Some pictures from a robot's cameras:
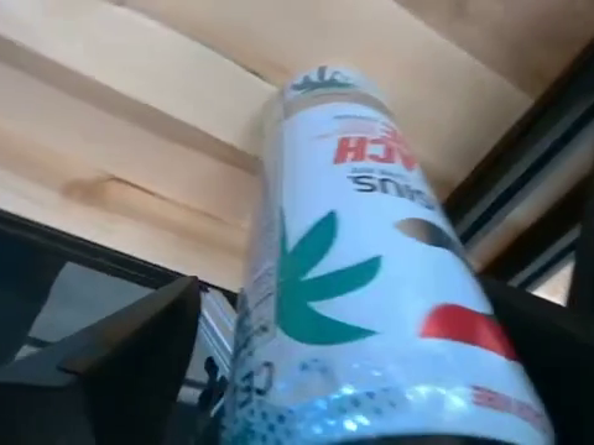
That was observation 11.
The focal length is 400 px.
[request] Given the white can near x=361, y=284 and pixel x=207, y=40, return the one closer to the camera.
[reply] Of the white can near x=361, y=284 and pixel x=207, y=40, the lower depth value goes to the white can near x=361, y=284.
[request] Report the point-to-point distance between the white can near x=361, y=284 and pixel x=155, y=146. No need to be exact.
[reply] The actual distance between the white can near x=361, y=284 and pixel x=155, y=146 is close to 0.16 m.
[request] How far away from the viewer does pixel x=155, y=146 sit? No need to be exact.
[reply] The distance from the camera to pixel x=155, y=146 comes out to 0.20 m.
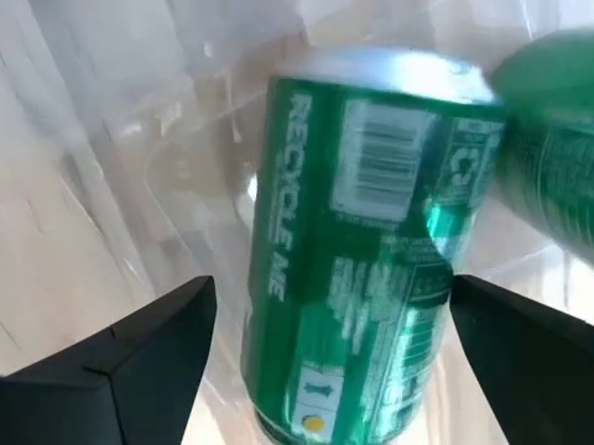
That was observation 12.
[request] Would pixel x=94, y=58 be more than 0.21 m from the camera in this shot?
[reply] Nope.
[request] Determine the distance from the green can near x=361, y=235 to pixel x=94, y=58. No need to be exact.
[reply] The straight-line distance between the green can near x=361, y=235 and pixel x=94, y=58 is 0.10 m.
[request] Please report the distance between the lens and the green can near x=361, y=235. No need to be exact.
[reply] Seen from the camera, the green can near x=361, y=235 lies at a depth of 0.08 m.
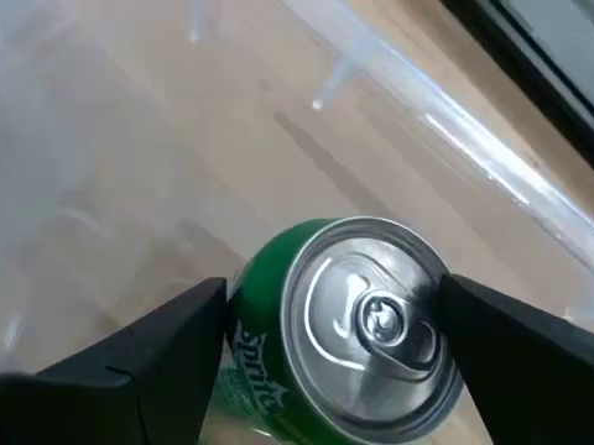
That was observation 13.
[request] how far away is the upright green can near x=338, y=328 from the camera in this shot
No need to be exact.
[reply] The upright green can near x=338, y=328 is at a depth of 0.09 m.
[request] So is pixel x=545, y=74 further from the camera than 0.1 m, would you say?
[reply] Yep.
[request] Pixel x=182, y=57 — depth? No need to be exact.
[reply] Seen from the camera, pixel x=182, y=57 lies at a depth of 0.20 m.
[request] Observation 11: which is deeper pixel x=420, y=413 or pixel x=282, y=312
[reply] Of pixel x=420, y=413 and pixel x=282, y=312, the more distant from the viewpoint is pixel x=282, y=312.
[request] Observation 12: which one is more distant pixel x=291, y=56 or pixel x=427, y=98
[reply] Of pixel x=291, y=56 and pixel x=427, y=98, the more distant from the viewpoint is pixel x=291, y=56.
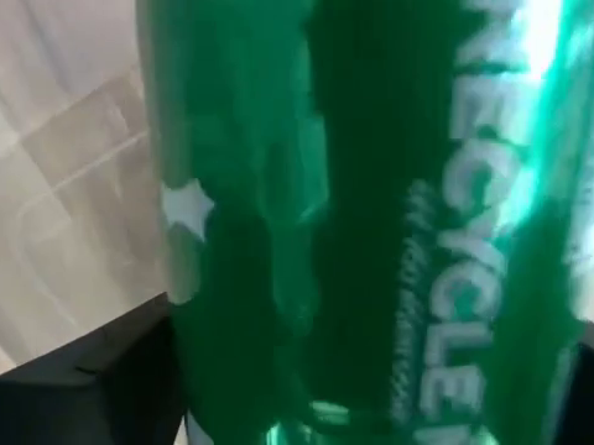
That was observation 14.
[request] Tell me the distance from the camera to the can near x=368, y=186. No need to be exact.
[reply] From the lens, the can near x=368, y=186 is about 0.06 m away.
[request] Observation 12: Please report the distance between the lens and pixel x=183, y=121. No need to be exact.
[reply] Pixel x=183, y=121 sits 0.13 m from the camera.
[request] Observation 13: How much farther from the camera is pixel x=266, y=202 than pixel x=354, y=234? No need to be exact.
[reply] From the camera, pixel x=266, y=202 is more distant than pixel x=354, y=234 by 0.10 m.
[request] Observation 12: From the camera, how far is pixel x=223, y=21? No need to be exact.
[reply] Seen from the camera, pixel x=223, y=21 lies at a depth of 0.11 m.
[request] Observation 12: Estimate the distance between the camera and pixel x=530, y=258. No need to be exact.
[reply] The depth of pixel x=530, y=258 is 0.15 m.
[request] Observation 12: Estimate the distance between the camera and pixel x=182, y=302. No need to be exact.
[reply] Pixel x=182, y=302 lies at roughly 0.09 m from the camera.
